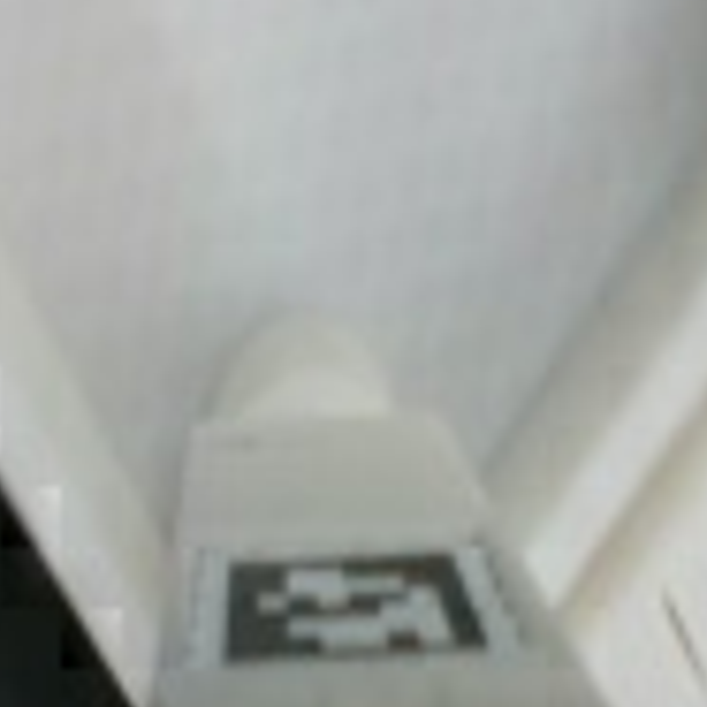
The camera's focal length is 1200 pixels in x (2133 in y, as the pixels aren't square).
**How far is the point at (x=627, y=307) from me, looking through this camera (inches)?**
7.3 in.

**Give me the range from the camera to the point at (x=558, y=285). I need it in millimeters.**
191 mm.

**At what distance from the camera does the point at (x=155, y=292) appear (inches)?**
7.3 in.

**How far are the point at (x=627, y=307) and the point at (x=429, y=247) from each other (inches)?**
1.2 in.

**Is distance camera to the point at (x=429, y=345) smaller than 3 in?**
No.

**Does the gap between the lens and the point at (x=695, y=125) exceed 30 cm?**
No.

